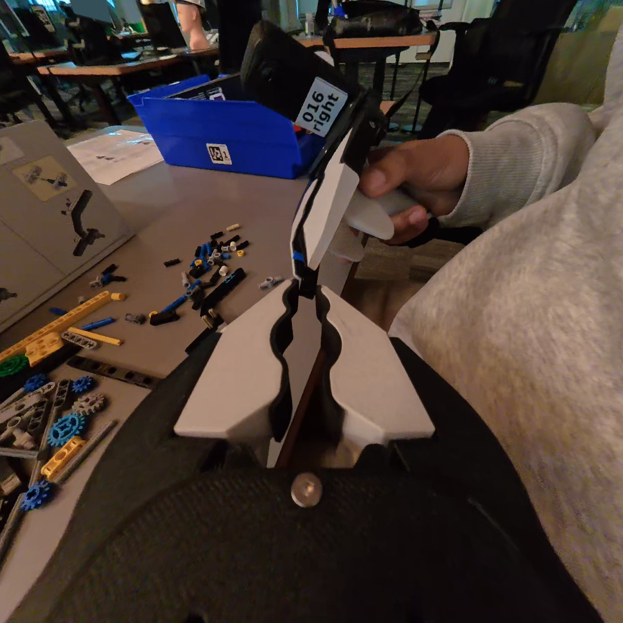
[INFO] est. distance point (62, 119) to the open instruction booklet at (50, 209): 489.5 cm
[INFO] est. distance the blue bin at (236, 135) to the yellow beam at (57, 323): 34.2 cm
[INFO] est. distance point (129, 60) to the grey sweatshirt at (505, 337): 281.4 cm
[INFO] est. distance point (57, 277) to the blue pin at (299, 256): 27.5 cm
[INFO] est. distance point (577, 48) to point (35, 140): 469.1 cm
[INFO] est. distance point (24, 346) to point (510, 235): 37.6 cm
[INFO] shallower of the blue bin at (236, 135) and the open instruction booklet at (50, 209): the open instruction booklet
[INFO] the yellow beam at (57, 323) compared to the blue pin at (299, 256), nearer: the blue pin
